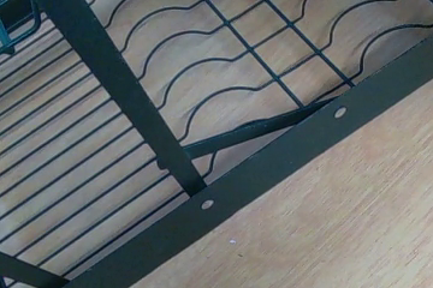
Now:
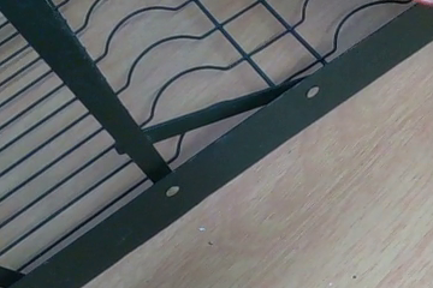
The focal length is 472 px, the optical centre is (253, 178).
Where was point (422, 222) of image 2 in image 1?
out of view
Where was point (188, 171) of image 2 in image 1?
[222, 185]
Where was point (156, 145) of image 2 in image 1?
[193, 161]
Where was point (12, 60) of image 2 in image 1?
[57, 80]
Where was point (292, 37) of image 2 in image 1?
[320, 60]
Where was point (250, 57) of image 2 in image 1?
[280, 78]
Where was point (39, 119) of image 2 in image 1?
[80, 136]
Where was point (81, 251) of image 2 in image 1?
[120, 259]
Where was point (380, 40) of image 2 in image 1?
[405, 63]
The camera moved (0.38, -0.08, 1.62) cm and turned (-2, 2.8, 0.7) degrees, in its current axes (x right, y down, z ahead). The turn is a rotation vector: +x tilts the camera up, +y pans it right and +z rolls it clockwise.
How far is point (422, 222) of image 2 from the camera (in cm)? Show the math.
Match in image 1: out of view, so can't triangulate
Depth ≈ 28.8 cm
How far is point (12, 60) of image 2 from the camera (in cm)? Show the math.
Match in image 1: (57, 80)
Lens distortion: small
Without the rotation = (57, 80) rotated by (2, -2.8, -0.7) degrees = (26, 63)
Shift in x = 26 − 12 = 14 px
Pixels from centre = 26 − 253 = -227 px
Depth = (focal length × move right − pixels from centre × move ahead) ÷ shift = (472 × 0.38 − (-227) × 1.62) ÷ 14 = (179.36 − (-367.74)) ÷ 14 = 547.1 ÷ 14 = 39.1 cm
